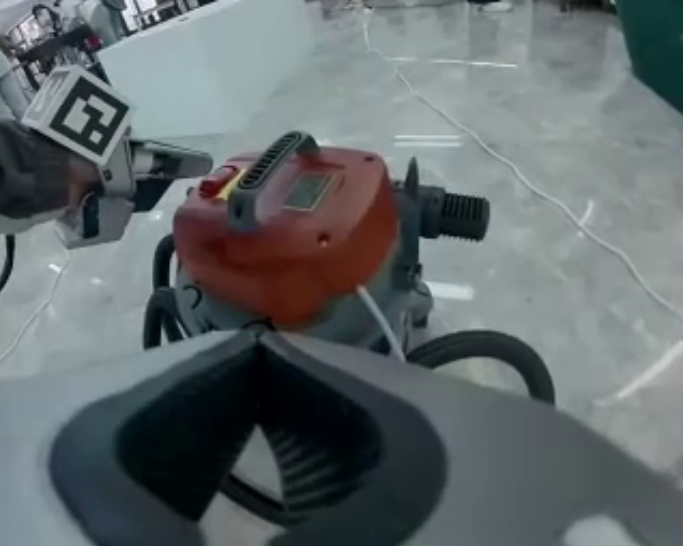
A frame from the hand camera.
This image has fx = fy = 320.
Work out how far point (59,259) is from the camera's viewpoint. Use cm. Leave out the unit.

95.2

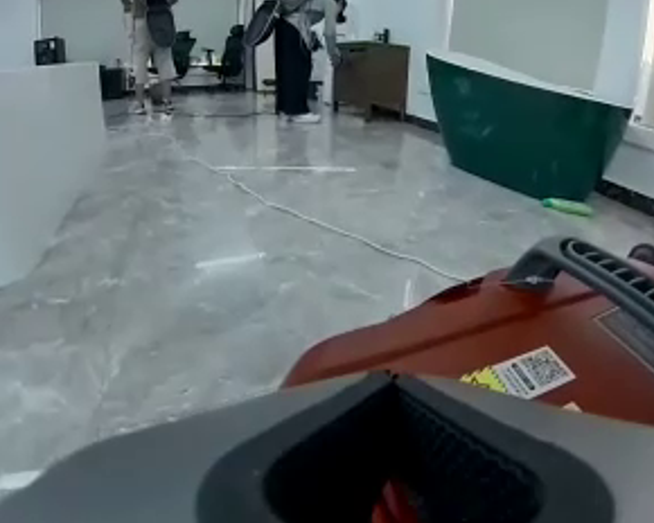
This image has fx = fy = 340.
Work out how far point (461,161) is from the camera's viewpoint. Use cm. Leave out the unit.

174.8

